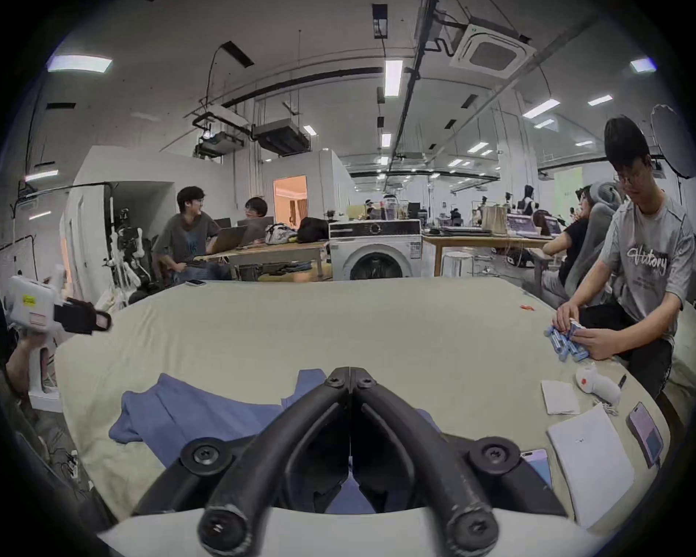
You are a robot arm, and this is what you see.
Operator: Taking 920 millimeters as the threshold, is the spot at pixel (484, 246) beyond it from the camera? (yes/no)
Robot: Yes
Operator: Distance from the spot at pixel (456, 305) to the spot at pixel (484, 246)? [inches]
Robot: 32.4
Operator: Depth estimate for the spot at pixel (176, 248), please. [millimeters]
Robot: 1387
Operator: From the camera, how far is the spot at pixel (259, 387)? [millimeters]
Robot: 346
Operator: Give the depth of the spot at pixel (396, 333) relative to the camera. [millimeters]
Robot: 528
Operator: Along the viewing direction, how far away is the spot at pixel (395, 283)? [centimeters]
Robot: 96.7
